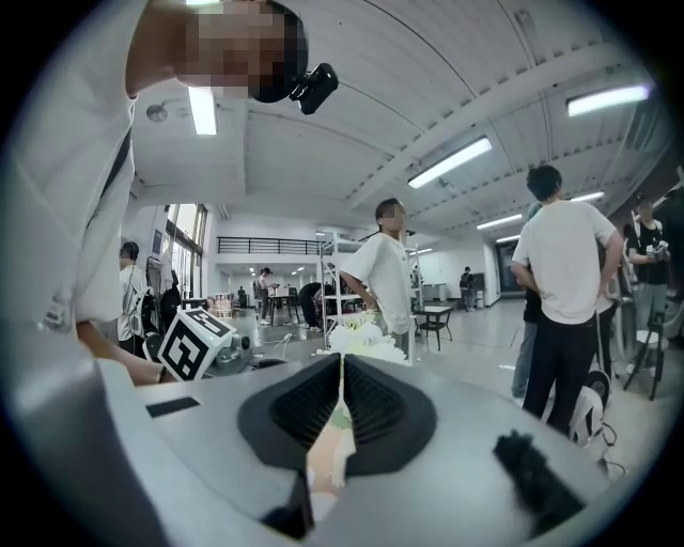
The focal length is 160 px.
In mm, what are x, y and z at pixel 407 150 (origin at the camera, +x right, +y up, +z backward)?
(838, 1655, -1769)

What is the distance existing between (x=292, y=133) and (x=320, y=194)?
1.460m

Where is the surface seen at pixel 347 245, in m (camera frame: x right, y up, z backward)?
(0.044, 0.461, -2.608)

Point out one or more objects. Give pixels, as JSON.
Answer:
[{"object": "flowers", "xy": [359, 337]}]

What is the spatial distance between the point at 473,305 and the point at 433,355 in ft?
13.035

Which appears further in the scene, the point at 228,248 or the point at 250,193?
the point at 228,248

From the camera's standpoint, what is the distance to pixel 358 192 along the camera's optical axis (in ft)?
9.348

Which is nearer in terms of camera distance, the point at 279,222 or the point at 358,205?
the point at 358,205

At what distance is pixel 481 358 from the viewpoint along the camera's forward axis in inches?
68.43

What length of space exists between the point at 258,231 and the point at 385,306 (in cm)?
586.2

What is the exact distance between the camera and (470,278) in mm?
4672

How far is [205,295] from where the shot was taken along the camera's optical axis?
4.952m

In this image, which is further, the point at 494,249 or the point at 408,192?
the point at 494,249

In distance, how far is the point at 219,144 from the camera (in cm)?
137.3

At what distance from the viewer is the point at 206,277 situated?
498.4 cm

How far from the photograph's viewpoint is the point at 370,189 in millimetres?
2577

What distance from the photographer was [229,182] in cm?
209.9

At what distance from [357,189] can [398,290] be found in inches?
98.91
